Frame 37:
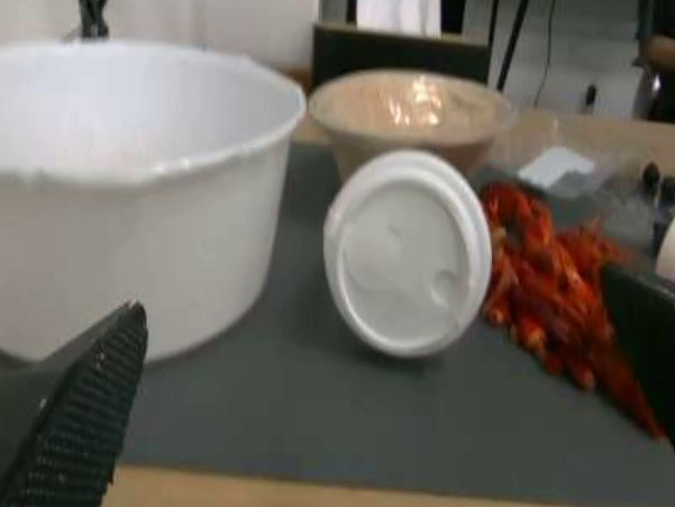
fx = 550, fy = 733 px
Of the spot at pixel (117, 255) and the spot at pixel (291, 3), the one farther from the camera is the spot at pixel (291, 3).
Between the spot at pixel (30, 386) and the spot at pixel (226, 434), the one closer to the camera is the spot at pixel (30, 386).
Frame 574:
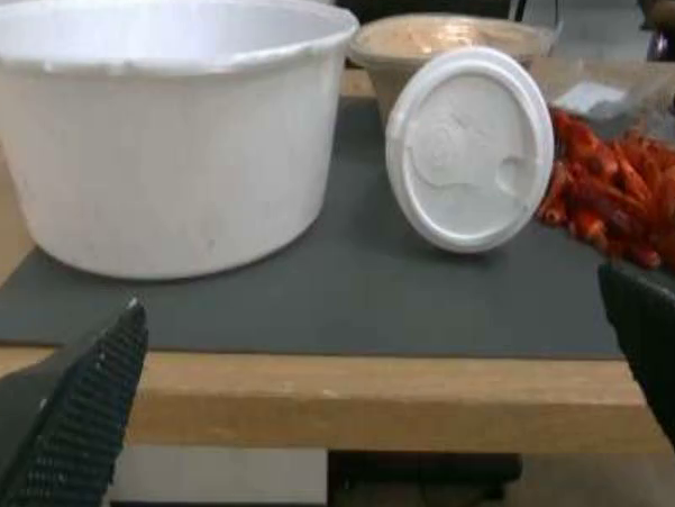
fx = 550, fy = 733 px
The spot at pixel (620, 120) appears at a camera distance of 0.508 meters.
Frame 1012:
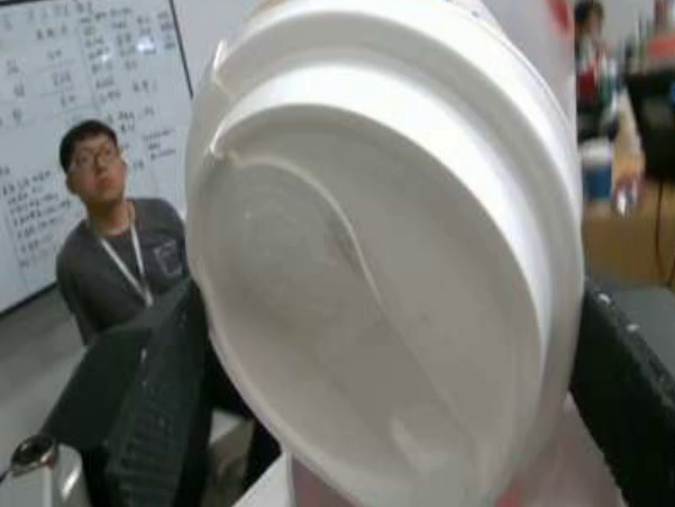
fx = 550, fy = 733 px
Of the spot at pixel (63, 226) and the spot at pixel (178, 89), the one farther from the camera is the spot at pixel (178, 89).
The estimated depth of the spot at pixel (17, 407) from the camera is 2.292 meters.
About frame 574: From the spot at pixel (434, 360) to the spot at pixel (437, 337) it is 0.013 meters.
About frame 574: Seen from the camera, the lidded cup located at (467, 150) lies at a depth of 0.303 meters.
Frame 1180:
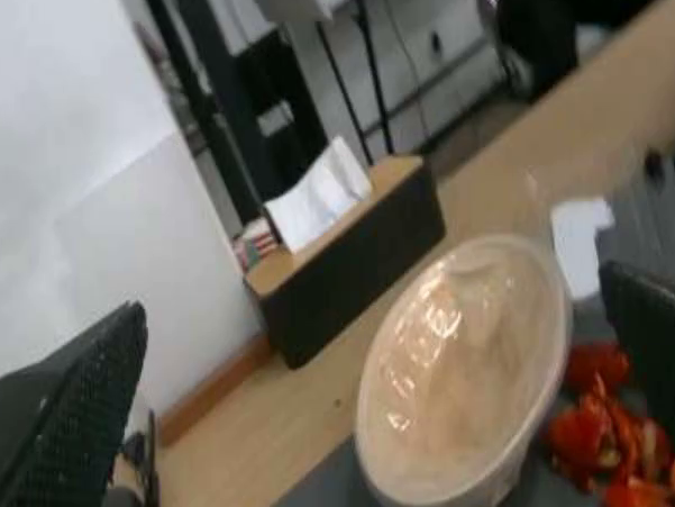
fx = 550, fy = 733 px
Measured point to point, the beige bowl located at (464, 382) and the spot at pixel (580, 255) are 0.154 meters apart.
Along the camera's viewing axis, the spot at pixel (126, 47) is 0.593 meters out.
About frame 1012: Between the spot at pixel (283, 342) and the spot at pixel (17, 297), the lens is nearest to the spot at pixel (283, 342).
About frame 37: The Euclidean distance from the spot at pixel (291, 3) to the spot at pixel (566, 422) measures 0.618 meters.
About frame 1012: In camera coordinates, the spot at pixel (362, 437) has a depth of 0.140 meters.
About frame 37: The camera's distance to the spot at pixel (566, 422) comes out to 0.297 meters.
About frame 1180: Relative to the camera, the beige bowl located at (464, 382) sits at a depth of 0.437 meters.
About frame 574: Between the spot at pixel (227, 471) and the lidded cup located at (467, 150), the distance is 0.947 meters.
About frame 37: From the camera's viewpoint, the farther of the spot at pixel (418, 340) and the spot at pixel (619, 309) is the spot at pixel (418, 340).
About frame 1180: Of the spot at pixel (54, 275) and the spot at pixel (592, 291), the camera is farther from the spot at pixel (54, 275).
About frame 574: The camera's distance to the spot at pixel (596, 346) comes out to 0.268 meters.
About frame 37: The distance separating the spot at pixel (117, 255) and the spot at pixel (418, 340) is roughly 0.162 meters.
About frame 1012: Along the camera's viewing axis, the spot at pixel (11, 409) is 2.275 meters out.
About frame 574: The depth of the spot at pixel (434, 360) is 0.259 meters.
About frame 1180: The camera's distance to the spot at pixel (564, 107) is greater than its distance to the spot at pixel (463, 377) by 0.308 meters.
